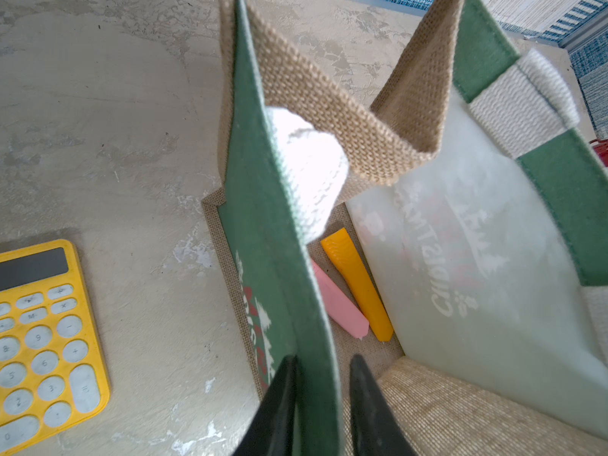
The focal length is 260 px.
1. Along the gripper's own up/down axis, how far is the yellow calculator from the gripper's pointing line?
Down by 10.1 centimeters
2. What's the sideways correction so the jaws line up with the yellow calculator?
Left by 22.2 centimeters
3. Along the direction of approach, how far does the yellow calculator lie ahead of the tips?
6.5 centimeters
